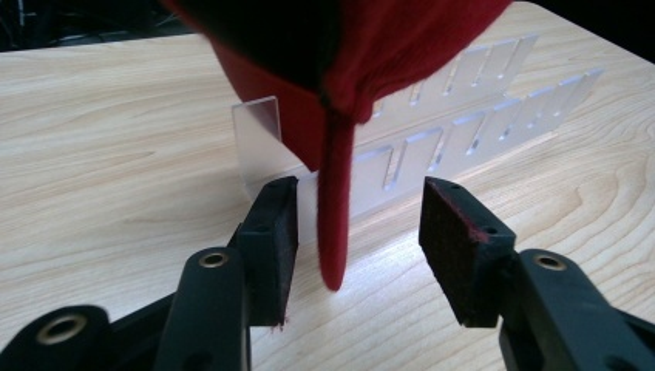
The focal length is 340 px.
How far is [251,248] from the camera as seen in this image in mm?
74

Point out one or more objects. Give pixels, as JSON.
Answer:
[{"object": "clear slotted rack", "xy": [462, 115]}]
